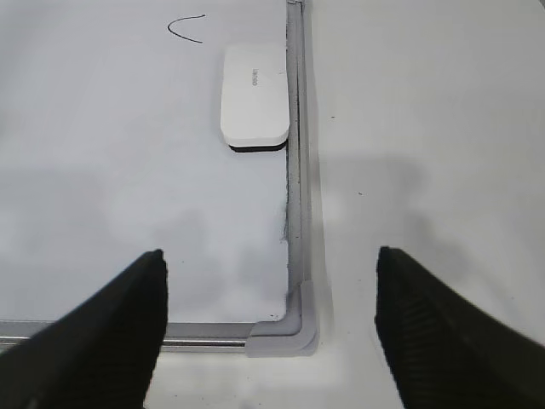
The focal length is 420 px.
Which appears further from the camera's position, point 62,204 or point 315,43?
point 315,43

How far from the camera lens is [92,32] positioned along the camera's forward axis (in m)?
0.496

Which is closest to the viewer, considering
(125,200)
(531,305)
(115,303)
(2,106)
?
(115,303)

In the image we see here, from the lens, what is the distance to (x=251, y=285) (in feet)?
0.999

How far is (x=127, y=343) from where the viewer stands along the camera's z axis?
9.0 centimetres

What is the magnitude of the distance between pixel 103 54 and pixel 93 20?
7.3cm

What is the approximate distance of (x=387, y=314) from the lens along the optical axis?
11.0 centimetres

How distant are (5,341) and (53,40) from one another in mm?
349

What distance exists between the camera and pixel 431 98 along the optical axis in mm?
425

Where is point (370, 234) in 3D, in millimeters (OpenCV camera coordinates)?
(78, 37, 339)

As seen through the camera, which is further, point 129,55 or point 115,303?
point 129,55

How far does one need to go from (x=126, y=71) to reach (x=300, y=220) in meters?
0.262

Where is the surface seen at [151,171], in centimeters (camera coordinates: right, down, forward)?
(-10.9, -1.5, 37.0)

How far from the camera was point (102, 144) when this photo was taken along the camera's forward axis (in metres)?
0.391

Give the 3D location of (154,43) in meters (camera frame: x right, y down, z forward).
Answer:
(-0.137, -0.165, 0.479)

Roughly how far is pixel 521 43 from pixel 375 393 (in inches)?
16.21

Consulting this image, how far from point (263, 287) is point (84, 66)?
324 mm

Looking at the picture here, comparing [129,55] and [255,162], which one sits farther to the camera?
[129,55]

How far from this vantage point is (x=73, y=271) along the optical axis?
0.318 metres

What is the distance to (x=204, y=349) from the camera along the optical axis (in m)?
0.281

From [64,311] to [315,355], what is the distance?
0.180m

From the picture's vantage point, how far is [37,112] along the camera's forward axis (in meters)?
0.419

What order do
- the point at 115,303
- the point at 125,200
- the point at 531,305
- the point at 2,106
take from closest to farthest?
the point at 115,303
the point at 531,305
the point at 125,200
the point at 2,106
